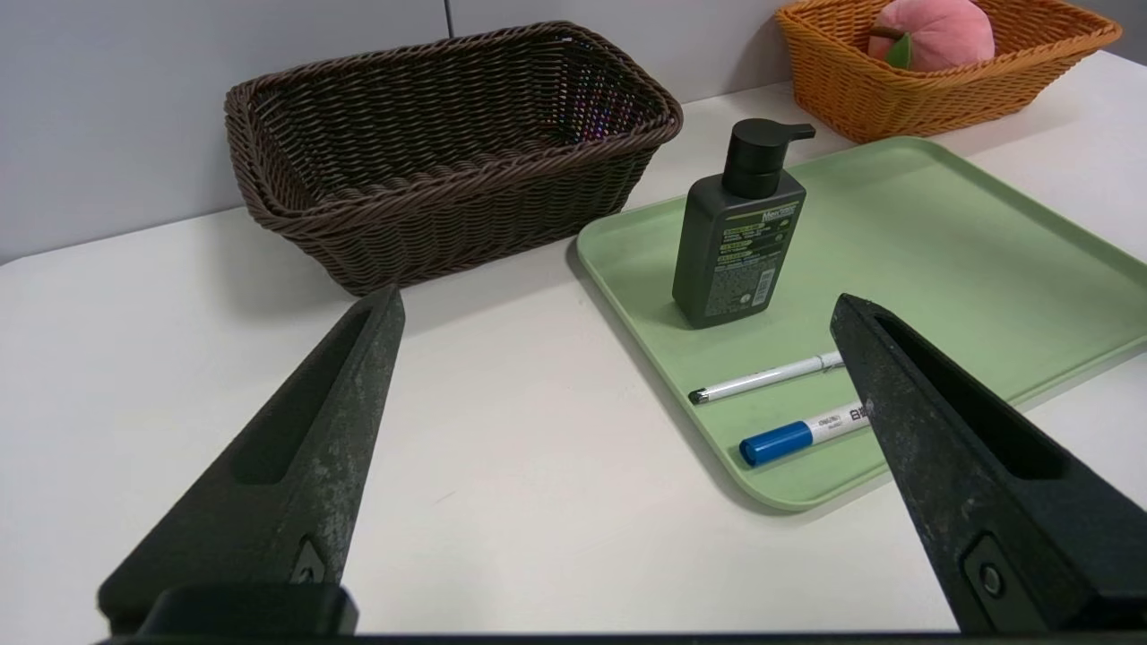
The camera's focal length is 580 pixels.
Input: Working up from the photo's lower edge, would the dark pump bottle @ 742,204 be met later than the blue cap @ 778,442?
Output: yes
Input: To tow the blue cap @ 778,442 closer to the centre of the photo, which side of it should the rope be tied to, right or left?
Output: left
